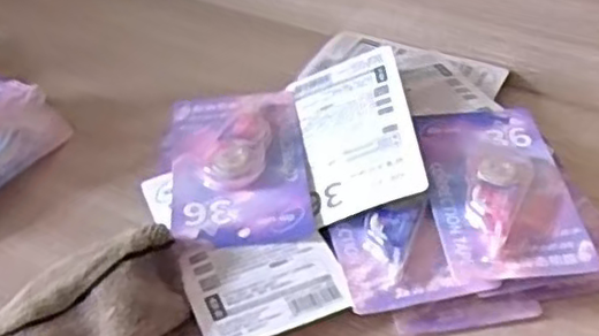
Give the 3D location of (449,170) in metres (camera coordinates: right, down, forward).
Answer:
(0.107, 0.002, 0.537)

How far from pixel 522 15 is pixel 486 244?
0.237 m

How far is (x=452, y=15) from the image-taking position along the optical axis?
2.143 feet

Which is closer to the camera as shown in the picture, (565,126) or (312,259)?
(312,259)

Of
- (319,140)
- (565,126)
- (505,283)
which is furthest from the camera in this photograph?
(565,126)

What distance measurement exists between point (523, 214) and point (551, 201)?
2.6cm

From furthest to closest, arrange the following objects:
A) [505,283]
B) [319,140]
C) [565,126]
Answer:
1. [565,126]
2. [319,140]
3. [505,283]

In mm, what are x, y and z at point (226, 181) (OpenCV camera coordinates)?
(-52, 9, 549)

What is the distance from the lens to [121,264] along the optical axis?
18.20 inches

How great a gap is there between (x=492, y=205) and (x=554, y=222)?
44mm

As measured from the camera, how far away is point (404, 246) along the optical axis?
49.1 centimetres

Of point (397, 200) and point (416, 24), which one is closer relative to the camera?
point (397, 200)

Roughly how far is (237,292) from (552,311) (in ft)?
0.658

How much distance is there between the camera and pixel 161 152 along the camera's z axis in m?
0.586

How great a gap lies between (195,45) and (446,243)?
50.7 cm

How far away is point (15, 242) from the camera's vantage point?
1.780ft

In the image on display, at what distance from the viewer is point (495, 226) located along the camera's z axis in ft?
1.583

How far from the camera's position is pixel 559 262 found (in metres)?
0.471

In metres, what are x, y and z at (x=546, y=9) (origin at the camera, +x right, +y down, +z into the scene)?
(0.203, -0.130, 0.612)

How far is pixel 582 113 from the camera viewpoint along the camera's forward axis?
655mm

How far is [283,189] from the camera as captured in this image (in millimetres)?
542

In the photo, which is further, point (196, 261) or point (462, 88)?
point (462, 88)

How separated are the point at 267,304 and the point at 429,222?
0.120m
